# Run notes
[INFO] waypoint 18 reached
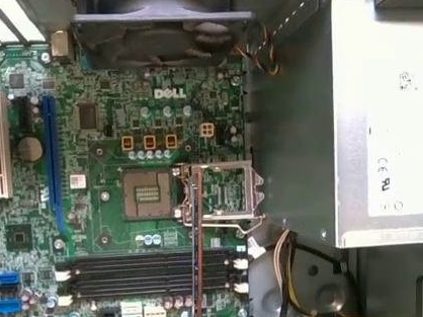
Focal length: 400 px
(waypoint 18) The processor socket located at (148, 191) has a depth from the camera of 34.3 centimeters.
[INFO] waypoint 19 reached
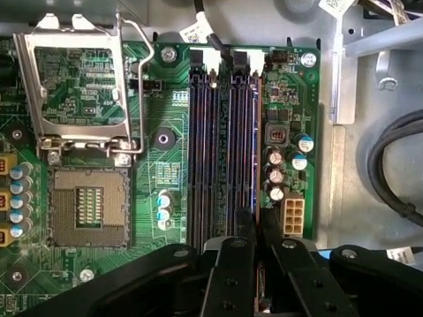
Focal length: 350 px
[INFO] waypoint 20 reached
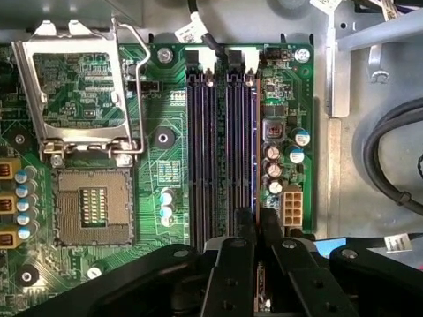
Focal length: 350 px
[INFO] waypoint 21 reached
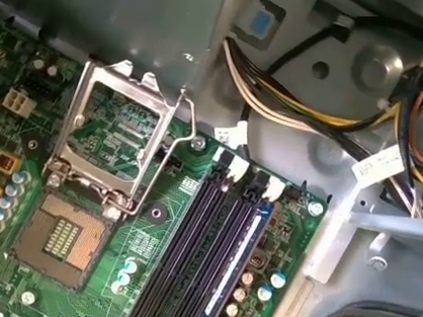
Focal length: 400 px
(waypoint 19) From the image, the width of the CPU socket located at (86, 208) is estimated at 4.0 centimeters.
